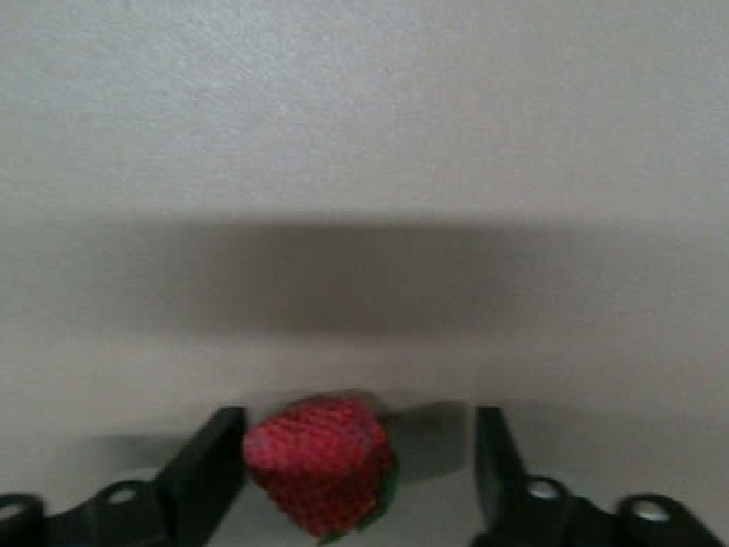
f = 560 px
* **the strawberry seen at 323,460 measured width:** 3 centimetres
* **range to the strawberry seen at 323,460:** 13 centimetres
